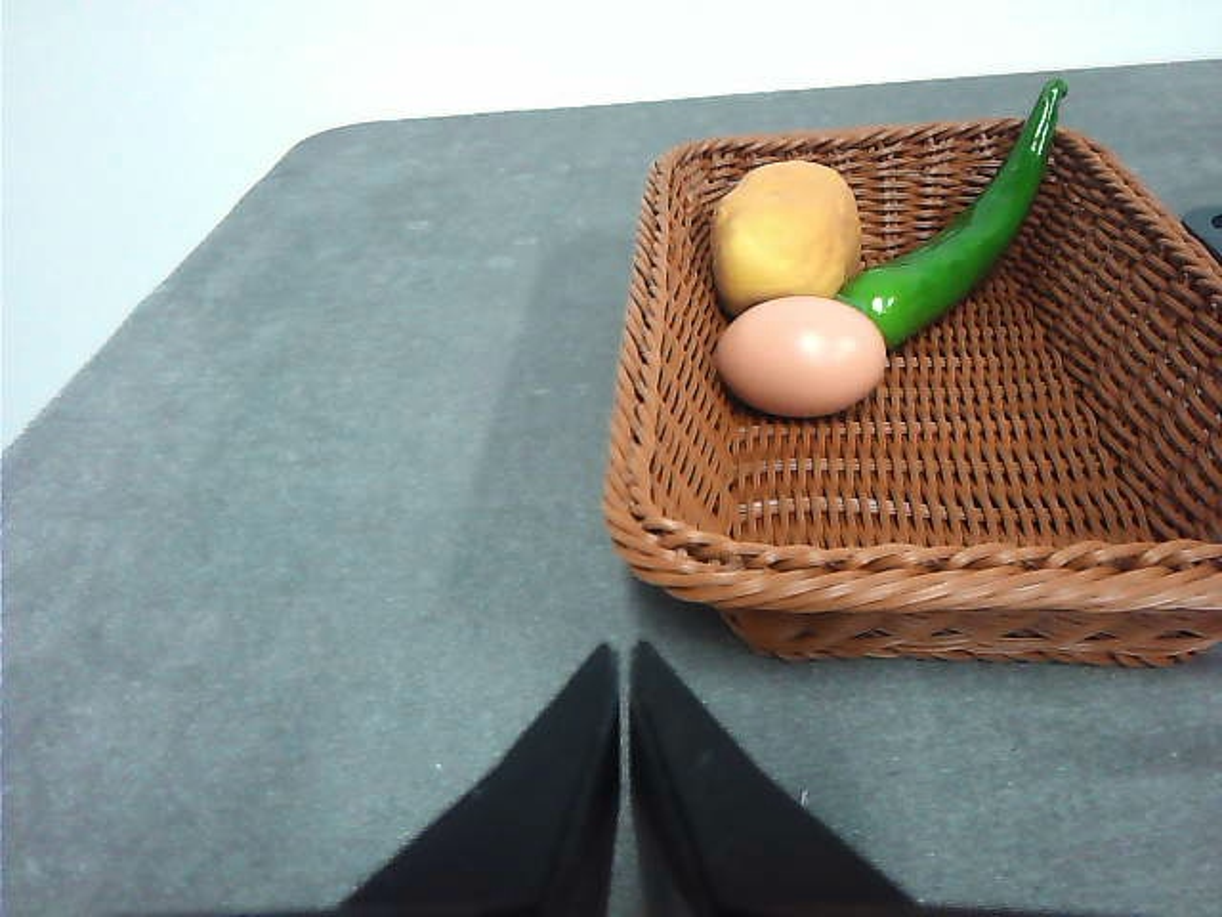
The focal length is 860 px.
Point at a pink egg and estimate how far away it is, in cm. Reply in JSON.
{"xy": [799, 354], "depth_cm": 29.8}
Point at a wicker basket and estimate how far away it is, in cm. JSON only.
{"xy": [1016, 505], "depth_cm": 28.3}
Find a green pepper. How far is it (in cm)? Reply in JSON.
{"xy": [913, 287], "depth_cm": 33.9}
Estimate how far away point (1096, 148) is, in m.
0.369
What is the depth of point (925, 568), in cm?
19.5
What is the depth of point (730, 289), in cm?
34.6
